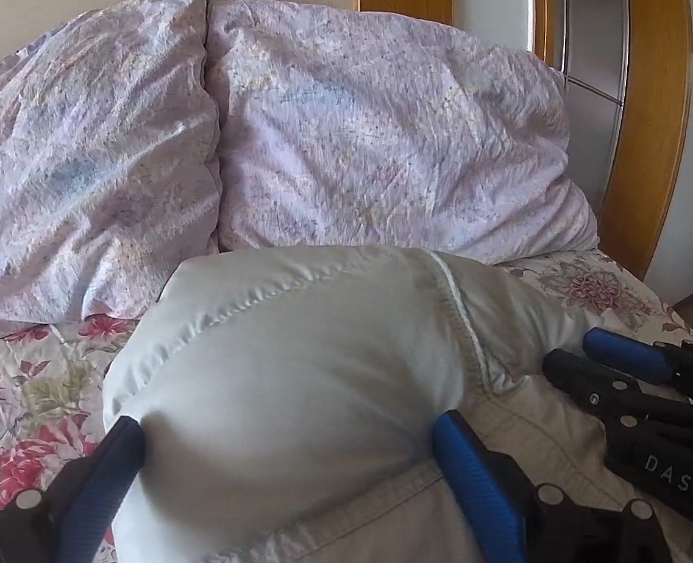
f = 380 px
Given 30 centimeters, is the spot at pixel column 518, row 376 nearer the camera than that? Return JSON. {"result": true}
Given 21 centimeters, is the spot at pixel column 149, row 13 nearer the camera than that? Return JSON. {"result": false}
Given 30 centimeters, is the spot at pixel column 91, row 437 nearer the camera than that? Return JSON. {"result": true}
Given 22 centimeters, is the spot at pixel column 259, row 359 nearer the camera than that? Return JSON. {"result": true}
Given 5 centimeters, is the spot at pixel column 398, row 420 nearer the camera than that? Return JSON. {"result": false}
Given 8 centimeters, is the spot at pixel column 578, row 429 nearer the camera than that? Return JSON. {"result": false}
